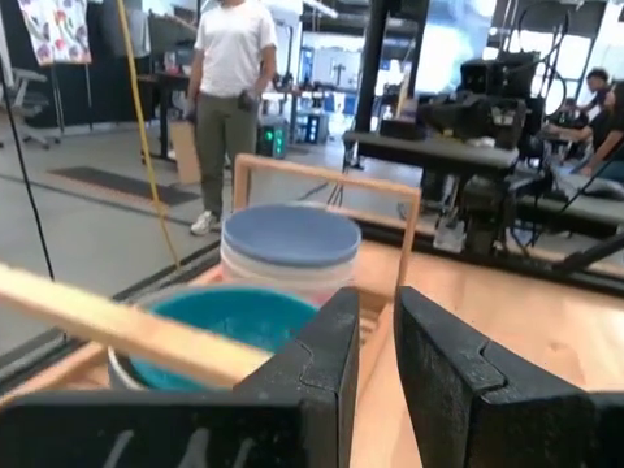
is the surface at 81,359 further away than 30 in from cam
No
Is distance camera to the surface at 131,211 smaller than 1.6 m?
No
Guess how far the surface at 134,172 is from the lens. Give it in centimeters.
395.6 cm
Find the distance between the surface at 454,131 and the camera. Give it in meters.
0.586 m
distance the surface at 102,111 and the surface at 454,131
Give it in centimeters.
544.3 cm
